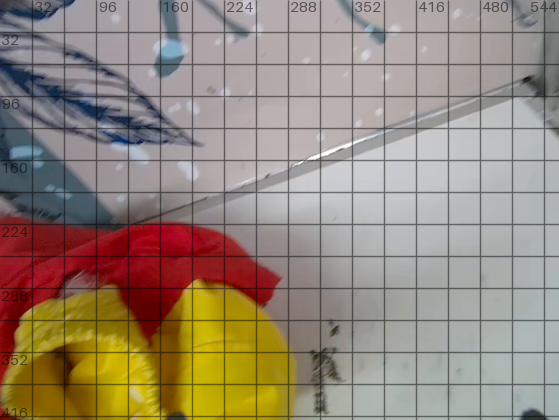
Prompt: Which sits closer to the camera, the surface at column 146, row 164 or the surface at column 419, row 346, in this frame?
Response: Closer: the surface at column 419, row 346

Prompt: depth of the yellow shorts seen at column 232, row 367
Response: About 19.5 cm from the camera.

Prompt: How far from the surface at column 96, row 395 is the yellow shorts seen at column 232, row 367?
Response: Just about 9.9 cm.

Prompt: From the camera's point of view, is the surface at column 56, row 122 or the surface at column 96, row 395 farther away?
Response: Farther: the surface at column 56, row 122

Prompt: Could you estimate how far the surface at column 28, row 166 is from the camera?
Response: The camera is 46.7 cm from the surface at column 28, row 166.

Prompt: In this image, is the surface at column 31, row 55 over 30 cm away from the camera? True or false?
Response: True

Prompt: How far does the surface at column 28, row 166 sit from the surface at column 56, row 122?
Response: Just about 6.6 cm.

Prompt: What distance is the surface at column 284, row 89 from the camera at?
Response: It's about 41.8 cm away.

